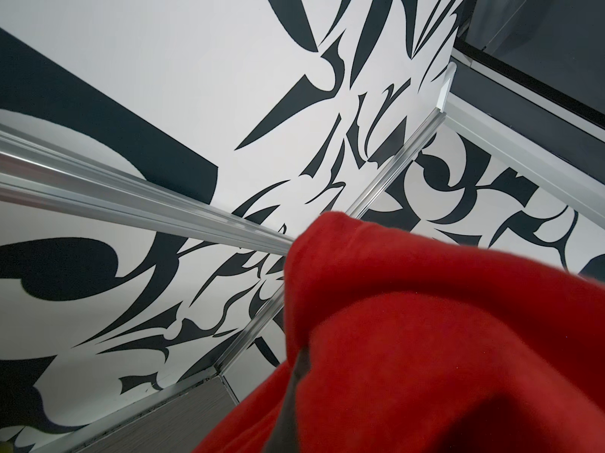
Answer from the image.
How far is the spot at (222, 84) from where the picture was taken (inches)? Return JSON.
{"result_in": 9.5}
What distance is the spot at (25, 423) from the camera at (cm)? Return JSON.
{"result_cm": 36.5}
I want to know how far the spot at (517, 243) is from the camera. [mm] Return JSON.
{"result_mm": 608}
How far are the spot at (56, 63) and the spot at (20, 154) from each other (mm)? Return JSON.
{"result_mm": 58}
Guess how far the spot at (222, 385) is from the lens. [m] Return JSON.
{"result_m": 0.738}
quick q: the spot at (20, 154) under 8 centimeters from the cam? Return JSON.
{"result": false}
